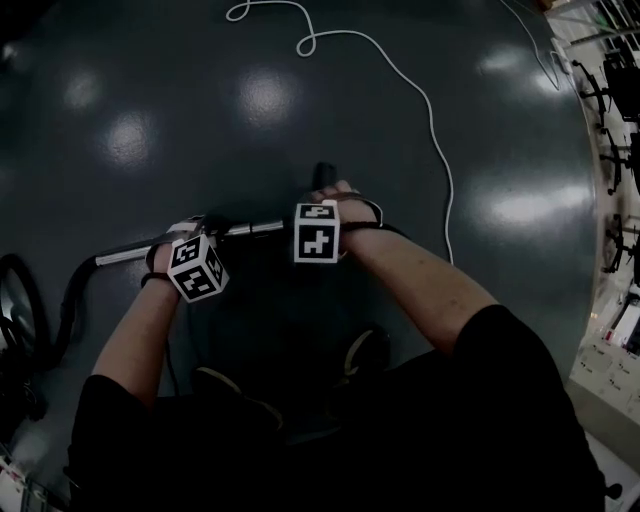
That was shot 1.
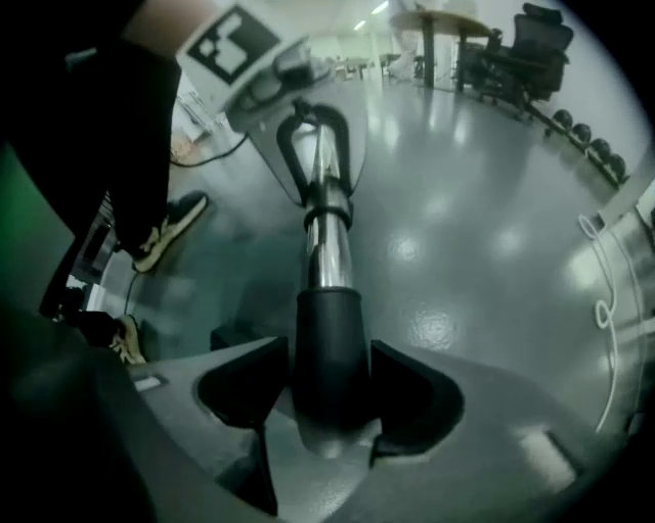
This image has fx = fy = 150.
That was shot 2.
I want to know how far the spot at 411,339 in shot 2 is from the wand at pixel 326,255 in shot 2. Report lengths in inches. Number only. 4.3
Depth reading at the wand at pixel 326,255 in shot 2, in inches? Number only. 4.2
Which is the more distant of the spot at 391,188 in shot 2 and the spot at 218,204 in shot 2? spot at 218,204 in shot 2
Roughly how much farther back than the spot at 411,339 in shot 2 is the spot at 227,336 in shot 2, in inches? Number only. 1.5
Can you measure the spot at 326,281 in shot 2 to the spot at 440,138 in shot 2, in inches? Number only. 17.0
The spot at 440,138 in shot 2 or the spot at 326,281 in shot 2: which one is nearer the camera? spot at 326,281 in shot 2
